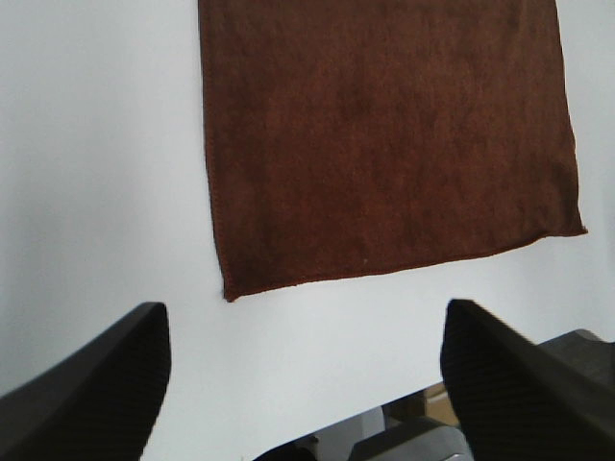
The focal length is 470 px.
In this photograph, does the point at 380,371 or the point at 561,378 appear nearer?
the point at 561,378

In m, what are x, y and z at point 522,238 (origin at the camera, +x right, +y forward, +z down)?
(0.169, 0.373, 0.023)

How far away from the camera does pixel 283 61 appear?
27.2 cm

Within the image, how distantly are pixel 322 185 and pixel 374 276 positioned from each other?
66 mm

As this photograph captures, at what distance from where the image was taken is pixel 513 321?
361mm

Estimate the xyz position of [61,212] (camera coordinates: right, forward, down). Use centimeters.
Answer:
(-10.7, 20.8, 0.1)

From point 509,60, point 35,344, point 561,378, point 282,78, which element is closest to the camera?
point 561,378

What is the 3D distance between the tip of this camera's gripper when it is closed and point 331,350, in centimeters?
16.2

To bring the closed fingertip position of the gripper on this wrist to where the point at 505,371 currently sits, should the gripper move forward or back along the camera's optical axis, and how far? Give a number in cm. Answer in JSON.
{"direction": "back", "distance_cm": 3.1}

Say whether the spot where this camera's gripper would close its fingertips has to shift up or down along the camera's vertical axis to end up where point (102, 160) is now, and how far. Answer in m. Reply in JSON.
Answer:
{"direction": "up", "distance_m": 0.054}

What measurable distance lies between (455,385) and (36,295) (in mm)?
172

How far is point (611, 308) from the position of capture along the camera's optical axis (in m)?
0.435

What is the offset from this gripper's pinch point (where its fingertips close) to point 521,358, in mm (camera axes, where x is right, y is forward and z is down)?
(40, -32, -4)

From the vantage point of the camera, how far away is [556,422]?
0.239 feet

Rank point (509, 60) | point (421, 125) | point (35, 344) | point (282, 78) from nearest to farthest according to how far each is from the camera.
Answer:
point (35, 344), point (282, 78), point (421, 125), point (509, 60)

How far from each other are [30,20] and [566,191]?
0.403m

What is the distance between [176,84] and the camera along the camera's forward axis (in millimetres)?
241

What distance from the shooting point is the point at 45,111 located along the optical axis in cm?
21.0

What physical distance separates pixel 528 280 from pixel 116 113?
319mm

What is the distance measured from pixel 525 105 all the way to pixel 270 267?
0.862ft

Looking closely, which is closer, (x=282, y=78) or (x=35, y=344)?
(x=35, y=344)

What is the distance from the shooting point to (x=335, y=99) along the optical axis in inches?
11.34

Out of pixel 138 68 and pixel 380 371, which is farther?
pixel 380 371

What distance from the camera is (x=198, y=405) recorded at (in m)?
0.232

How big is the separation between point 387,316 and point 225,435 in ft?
0.388

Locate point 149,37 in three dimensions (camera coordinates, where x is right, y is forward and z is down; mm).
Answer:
(-77, 237, -85)

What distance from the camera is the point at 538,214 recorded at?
1.267 ft
